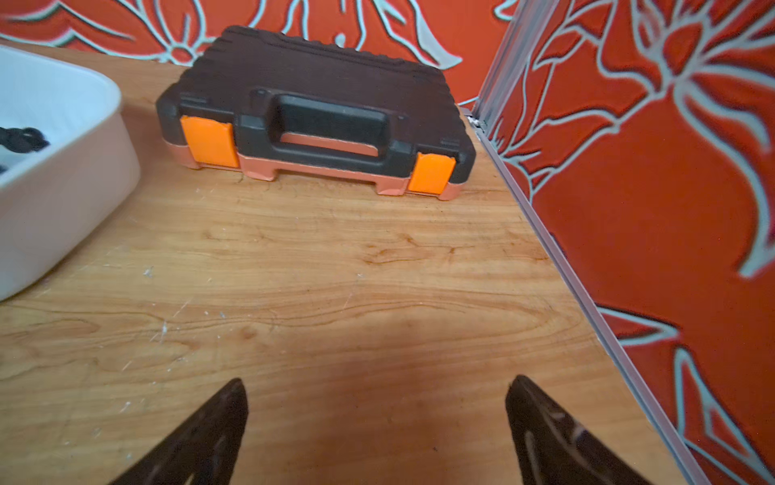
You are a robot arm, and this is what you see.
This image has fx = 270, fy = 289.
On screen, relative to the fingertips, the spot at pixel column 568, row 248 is higher.
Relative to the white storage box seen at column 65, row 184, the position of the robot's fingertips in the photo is lower.
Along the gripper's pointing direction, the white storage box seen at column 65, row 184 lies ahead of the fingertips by 8.7 centimetres.
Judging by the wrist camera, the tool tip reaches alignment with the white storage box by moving up.
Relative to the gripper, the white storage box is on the left.
